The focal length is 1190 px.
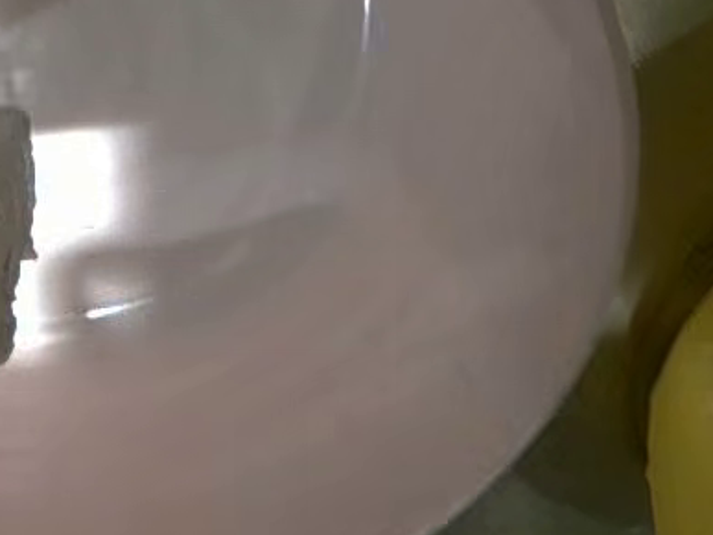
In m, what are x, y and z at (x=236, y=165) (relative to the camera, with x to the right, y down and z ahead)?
(-0.017, -0.014, 0.165)

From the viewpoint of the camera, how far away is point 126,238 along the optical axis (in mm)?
169

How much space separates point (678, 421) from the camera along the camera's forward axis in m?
0.185

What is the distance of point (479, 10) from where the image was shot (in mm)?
149

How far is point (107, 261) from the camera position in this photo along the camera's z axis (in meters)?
0.171

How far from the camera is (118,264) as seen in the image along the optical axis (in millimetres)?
171

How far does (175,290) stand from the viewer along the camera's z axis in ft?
0.567

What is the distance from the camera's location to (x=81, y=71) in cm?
15.4

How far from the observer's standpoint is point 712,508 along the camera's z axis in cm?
16.6

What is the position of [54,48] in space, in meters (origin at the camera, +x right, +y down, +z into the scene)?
(-0.039, -0.028, 0.151)

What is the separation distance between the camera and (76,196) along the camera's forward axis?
0.165m
